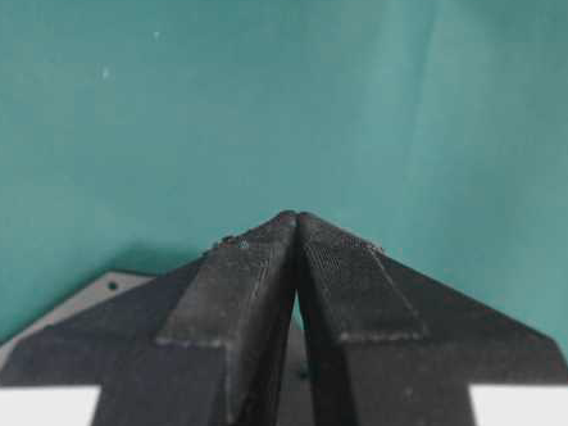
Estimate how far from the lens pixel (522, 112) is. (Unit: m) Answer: I'd say 0.370 metres.
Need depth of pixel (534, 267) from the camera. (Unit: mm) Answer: The depth is 380 millimetres.
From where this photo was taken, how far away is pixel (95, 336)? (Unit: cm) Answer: It's about 6.3 centimetres away.
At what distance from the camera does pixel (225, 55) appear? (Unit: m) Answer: Maybe 0.350 metres.
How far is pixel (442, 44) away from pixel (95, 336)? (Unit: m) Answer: roughly 0.323 metres
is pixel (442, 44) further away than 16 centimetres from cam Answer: yes
